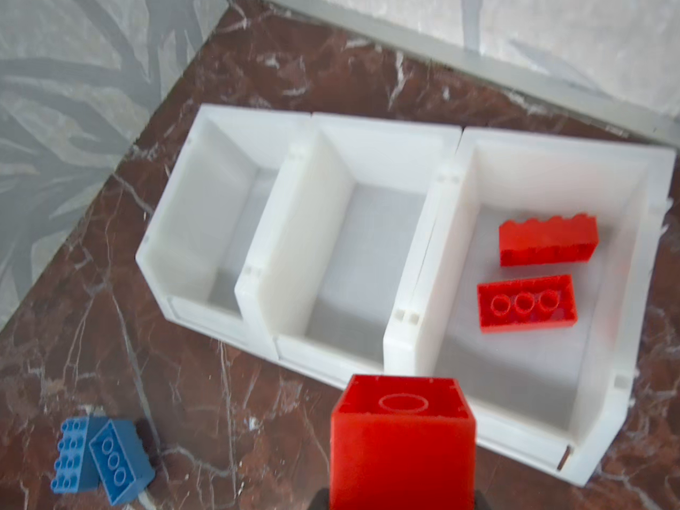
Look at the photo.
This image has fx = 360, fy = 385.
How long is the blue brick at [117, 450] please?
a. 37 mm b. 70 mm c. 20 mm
b
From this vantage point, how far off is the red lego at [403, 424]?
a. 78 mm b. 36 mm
a
